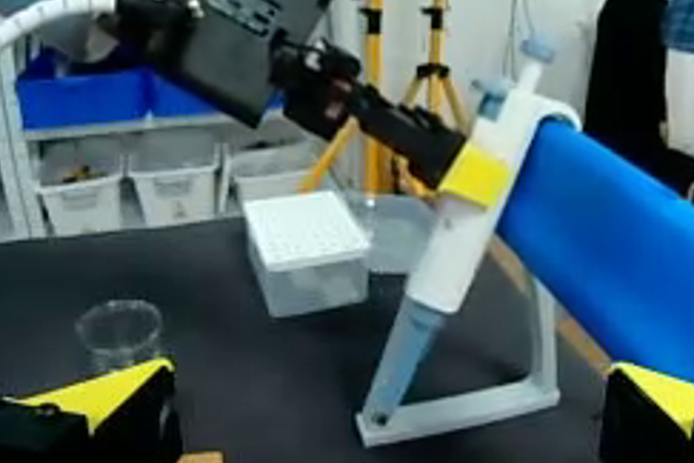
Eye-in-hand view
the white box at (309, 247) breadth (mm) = 108
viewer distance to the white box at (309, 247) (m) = 0.564
